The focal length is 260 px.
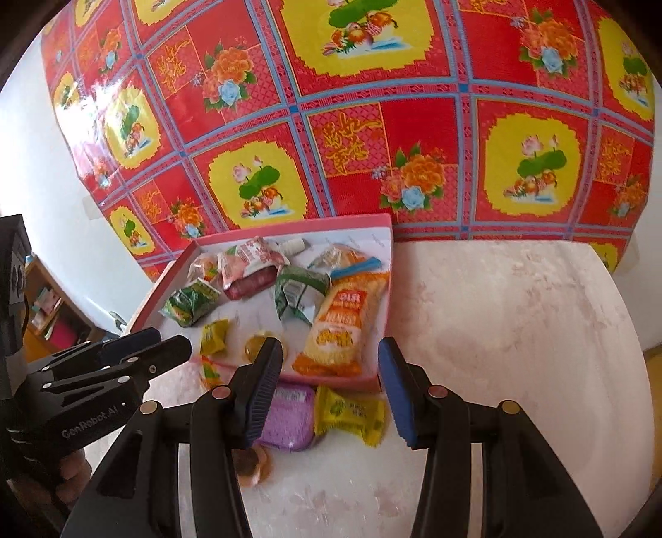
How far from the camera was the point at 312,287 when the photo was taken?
202mm

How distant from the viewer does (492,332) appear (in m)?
0.162

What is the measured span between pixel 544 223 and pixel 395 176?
7.05 inches

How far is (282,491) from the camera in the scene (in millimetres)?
119

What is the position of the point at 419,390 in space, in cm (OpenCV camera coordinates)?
(3.0, 3.8, 7.7)

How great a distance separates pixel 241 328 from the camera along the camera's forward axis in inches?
8.97

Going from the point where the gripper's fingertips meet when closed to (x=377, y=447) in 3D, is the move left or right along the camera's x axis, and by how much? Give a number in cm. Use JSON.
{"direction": "right", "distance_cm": 2.7}

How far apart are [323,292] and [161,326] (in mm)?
219

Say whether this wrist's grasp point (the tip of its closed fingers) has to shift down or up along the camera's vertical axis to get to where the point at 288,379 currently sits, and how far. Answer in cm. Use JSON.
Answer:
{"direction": "down", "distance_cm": 3.0}

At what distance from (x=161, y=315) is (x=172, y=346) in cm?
17.7

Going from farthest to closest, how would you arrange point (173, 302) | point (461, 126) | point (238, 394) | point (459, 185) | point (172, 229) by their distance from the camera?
point (172, 229), point (173, 302), point (459, 185), point (461, 126), point (238, 394)

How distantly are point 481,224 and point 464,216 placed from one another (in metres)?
0.023

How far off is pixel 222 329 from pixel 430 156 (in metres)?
0.247

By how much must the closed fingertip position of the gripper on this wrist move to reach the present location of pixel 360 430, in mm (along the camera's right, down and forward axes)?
(16, 58, 6)

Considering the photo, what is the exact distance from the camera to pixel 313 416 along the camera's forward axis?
14.2cm

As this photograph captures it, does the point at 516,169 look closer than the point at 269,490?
No

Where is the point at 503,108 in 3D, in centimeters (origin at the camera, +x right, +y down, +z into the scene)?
(14.2, -14.0, 13.9)

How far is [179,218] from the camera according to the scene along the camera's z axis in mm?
306

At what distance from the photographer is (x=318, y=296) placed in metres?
0.201

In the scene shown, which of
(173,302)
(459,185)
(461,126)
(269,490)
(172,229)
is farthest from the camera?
(172,229)

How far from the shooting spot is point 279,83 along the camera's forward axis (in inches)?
6.67

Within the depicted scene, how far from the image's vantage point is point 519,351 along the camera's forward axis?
143 millimetres

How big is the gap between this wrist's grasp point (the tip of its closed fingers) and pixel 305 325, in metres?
0.086

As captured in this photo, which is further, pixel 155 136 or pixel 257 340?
pixel 155 136

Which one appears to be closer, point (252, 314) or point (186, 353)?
point (186, 353)

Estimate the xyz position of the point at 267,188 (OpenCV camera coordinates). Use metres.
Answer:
(-0.070, -0.096, 0.256)

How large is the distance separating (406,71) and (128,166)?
359 millimetres
